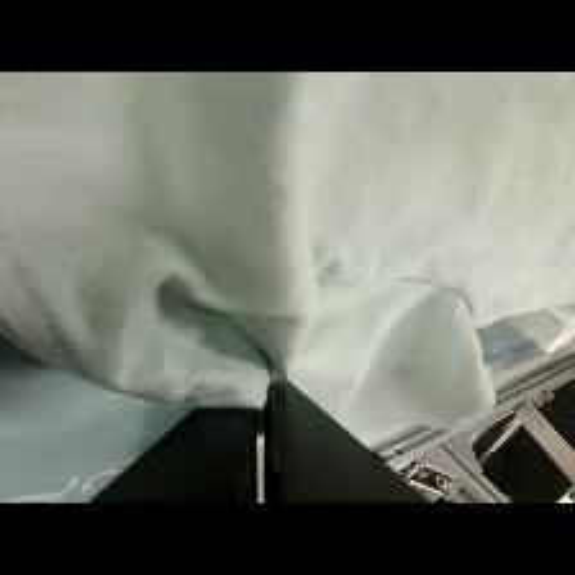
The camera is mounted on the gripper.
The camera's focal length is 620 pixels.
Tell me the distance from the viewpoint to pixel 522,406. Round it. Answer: About 55cm.
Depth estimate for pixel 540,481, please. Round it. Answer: About 56cm.
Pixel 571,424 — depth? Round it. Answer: About 54cm.
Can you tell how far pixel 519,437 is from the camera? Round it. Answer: About 57cm.
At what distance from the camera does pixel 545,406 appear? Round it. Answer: About 55cm.
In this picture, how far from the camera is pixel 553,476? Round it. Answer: About 54cm.
